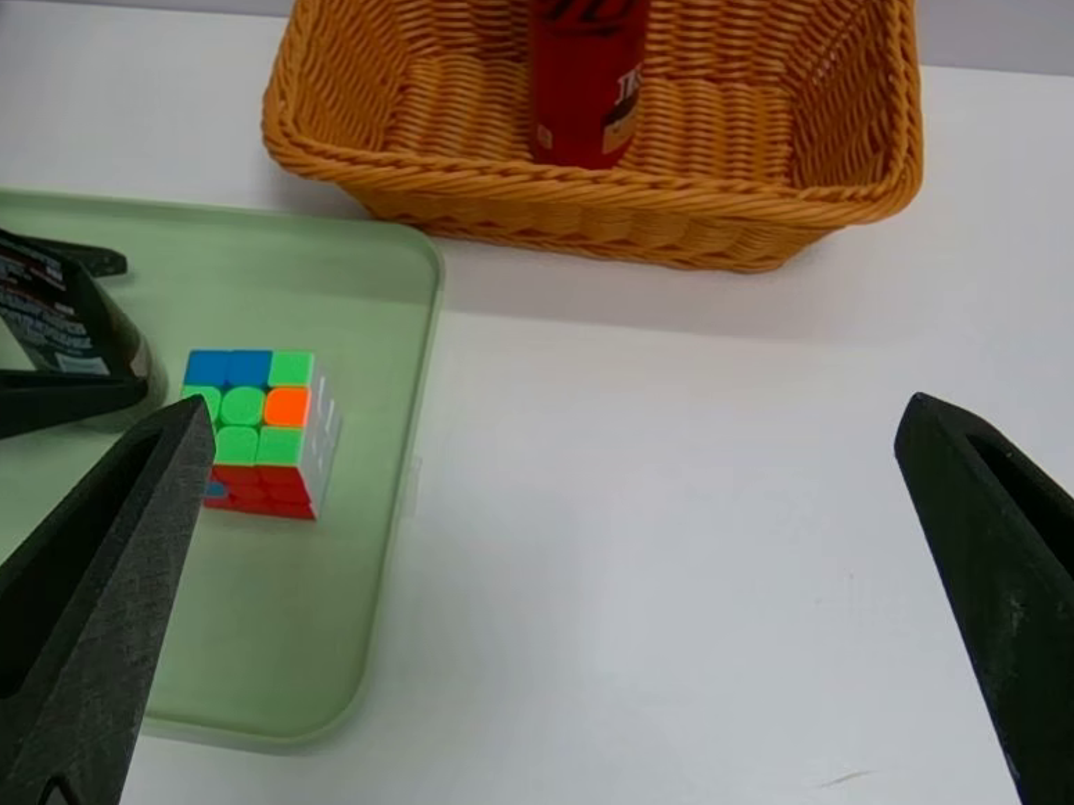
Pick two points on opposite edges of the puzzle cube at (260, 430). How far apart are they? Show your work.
Real size: about 7.4 cm
Endpoints: (260, 351), (260, 514)
Size in the image = 514 - 351 = 163 px
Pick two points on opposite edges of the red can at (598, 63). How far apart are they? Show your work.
Real size: about 5.2 cm
Endpoints: (531, 63), (640, 63)
Size in the image = 640 - 531 = 109 px
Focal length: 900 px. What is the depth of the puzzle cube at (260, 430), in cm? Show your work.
Depth = focal length * real size / size in the image = 900 * 7.4 / 163 = 40.9 cm
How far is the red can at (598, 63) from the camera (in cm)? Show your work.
Depth = focal length * real size / size in the image = 900 * 5.2 / 109 = 42.9 cm
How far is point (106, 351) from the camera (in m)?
0.38
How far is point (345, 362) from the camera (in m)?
0.45
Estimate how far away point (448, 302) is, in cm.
47.1
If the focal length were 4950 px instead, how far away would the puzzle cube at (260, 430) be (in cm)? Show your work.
Depth = focal length * real size / size in the image = 4950 * 7.4 / 163 = 224.7 cm
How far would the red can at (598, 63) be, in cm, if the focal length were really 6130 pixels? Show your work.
Depth = focal length * real size / size in the image = 6130 * 5.2 / 109 = 292.4 cm
